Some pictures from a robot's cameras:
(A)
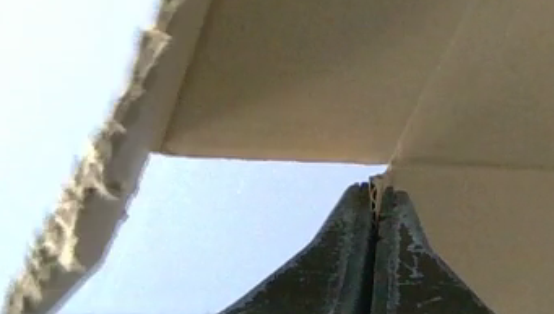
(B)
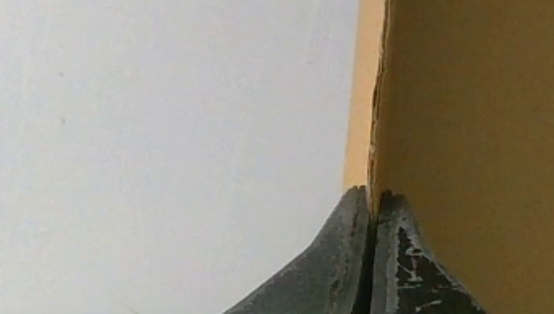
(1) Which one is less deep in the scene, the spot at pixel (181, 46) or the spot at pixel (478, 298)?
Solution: the spot at pixel (478, 298)
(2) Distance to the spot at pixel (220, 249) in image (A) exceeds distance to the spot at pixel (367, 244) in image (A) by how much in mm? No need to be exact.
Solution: 494 mm
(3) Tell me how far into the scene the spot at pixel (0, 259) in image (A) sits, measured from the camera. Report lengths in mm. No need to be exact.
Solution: 552 mm
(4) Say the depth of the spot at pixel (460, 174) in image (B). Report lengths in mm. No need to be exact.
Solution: 191 mm
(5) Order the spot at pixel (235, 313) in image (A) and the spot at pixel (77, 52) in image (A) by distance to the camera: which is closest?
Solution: the spot at pixel (235, 313) in image (A)
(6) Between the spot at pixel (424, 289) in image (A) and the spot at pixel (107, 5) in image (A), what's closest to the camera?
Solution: the spot at pixel (424, 289) in image (A)
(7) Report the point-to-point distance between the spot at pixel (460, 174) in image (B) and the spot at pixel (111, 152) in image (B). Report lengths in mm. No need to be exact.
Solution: 429 mm
